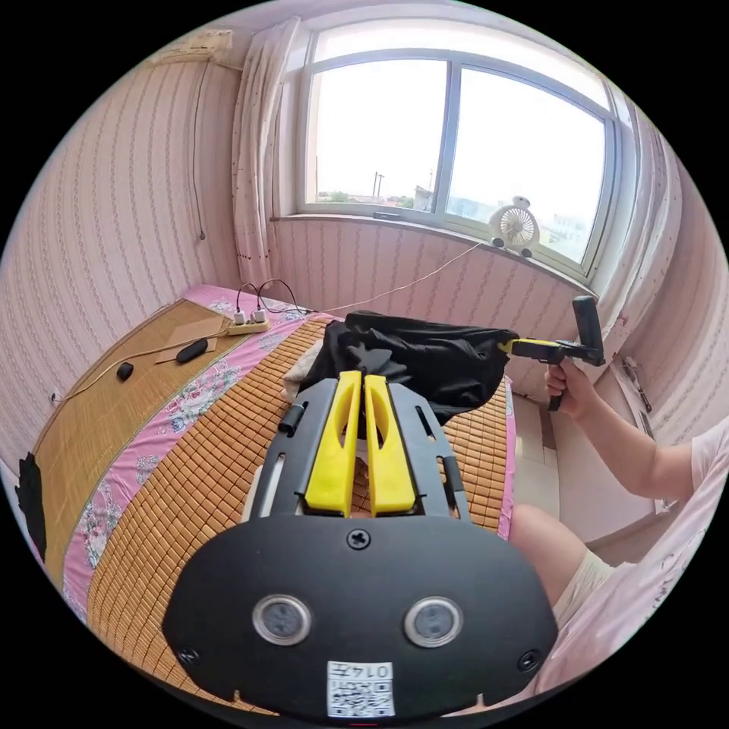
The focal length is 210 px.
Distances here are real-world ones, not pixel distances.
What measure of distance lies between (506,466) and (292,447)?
0.604 meters

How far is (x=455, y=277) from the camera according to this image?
42.89 inches

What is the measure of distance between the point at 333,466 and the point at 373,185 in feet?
5.337

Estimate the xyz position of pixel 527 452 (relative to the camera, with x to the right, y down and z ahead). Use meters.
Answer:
(1.167, 0.580, 1.223)

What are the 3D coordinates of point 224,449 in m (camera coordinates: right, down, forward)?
(-0.364, 0.199, 0.460)

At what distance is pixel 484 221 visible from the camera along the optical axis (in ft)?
3.216

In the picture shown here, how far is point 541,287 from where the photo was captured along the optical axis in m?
0.888

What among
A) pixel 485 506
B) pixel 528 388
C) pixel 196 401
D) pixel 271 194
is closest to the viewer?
pixel 485 506

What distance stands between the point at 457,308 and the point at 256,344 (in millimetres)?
1102

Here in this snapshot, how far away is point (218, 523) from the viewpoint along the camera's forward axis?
33.1cm

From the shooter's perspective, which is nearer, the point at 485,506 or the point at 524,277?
the point at 485,506

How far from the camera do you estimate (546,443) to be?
1258 millimetres

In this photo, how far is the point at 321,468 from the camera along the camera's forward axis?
0.070 m

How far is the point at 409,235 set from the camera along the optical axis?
1.051 metres

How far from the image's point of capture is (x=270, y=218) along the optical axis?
4.069ft

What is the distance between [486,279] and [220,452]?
4.554ft

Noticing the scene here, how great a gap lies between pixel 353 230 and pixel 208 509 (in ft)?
4.792

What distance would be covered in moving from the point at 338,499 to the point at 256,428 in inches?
21.52

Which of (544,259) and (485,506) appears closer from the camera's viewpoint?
(485,506)

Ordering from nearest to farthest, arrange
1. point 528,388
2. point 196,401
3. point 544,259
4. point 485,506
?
point 485,506
point 196,401
point 544,259
point 528,388

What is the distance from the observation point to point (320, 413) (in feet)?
0.296

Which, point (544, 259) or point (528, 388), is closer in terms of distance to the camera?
point (544, 259)

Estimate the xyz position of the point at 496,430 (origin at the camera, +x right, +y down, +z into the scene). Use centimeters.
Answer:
(38.3, 17.1, 54.8)
